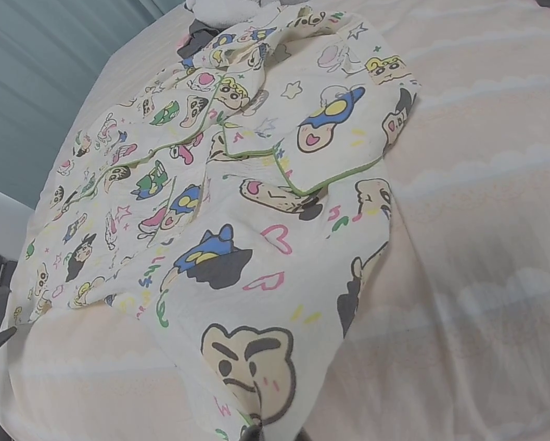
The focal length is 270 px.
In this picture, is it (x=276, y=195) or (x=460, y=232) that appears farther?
(x=276, y=195)

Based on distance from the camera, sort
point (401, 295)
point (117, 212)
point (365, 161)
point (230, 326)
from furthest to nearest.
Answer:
point (117, 212) > point (365, 161) > point (401, 295) > point (230, 326)

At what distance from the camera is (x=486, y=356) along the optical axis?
101mm

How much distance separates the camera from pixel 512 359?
9.5cm

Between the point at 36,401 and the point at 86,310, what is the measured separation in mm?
154

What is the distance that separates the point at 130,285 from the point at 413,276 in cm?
18.5

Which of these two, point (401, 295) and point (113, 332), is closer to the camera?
point (401, 295)

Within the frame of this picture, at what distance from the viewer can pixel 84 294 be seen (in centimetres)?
22.8

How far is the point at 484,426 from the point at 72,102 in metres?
1.973

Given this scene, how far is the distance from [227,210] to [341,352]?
10.8 centimetres

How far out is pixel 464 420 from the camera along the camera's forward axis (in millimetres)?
94

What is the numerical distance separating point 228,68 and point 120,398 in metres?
0.380

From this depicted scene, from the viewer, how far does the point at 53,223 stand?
385 millimetres

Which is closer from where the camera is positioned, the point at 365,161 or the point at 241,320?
the point at 241,320

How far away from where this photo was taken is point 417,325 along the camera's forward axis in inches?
4.79

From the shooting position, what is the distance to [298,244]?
15.0 centimetres

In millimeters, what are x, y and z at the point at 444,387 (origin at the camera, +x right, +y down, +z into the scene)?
(85, 77, 103)

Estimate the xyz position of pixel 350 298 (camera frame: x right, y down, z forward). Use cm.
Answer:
(3.3, 3.3, 11.0)

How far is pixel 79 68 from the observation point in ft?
3.962

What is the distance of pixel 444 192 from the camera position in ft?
0.499

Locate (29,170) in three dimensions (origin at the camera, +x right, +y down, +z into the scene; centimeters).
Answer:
(-170.4, -45.0, 151.3)

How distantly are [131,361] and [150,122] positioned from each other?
315mm

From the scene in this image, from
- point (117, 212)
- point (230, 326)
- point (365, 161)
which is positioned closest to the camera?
point (230, 326)
